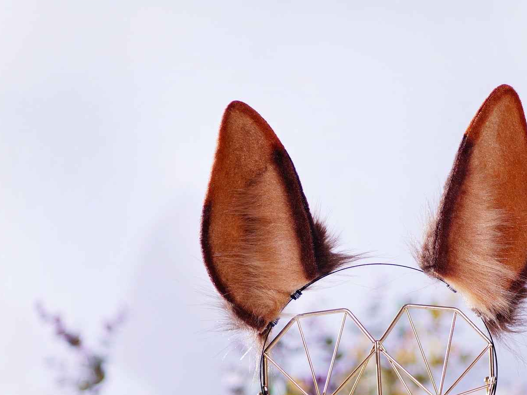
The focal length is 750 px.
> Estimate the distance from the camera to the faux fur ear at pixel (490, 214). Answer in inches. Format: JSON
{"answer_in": 16.7}
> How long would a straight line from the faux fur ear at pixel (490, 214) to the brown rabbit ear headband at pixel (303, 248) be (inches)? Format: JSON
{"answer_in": 4.2}
